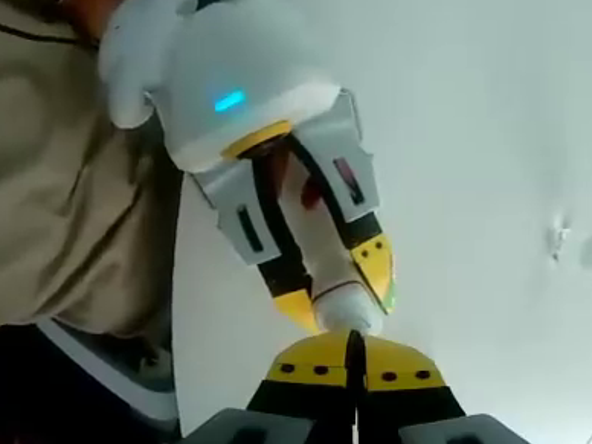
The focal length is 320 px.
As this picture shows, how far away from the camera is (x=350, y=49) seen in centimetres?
20.7

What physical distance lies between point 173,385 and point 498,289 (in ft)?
1.14

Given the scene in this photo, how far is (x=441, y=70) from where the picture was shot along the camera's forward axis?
20.6cm

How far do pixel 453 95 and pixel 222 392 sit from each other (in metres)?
0.30

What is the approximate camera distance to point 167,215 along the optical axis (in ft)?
0.86

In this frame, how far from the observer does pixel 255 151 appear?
4.31 inches

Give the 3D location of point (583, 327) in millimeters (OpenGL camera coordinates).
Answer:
(292, -129, -230)

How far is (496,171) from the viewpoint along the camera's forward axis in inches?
8.43

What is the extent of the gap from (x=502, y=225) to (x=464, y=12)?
0.18 meters

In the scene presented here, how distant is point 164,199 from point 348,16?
206mm

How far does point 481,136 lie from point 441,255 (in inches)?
3.84

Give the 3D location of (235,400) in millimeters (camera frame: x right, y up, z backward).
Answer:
(-58, -152, -245)

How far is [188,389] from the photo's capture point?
245mm

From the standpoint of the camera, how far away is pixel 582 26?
18.8cm

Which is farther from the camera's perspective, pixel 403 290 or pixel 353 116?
pixel 403 290

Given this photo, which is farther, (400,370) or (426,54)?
(426,54)

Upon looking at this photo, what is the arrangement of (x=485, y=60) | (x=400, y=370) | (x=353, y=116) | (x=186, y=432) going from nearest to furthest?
(x=400, y=370)
(x=353, y=116)
(x=485, y=60)
(x=186, y=432)

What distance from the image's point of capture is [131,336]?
31.2 cm

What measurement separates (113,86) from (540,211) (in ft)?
0.98

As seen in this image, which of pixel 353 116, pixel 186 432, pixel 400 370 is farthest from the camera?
pixel 186 432

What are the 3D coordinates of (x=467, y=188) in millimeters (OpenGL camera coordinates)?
(127, 23, -217)

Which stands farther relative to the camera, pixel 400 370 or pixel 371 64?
pixel 371 64

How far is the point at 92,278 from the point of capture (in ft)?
0.79
